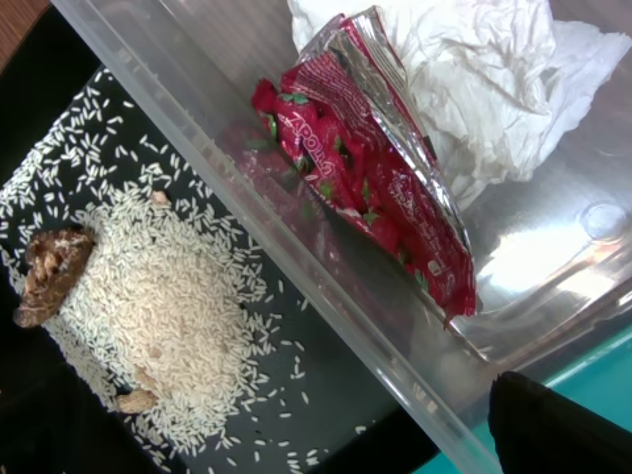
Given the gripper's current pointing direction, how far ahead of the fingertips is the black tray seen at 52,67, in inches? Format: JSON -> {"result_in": 6.8}
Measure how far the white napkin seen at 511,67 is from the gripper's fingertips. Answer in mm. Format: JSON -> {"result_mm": 148}
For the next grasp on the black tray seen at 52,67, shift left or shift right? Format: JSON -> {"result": "left"}
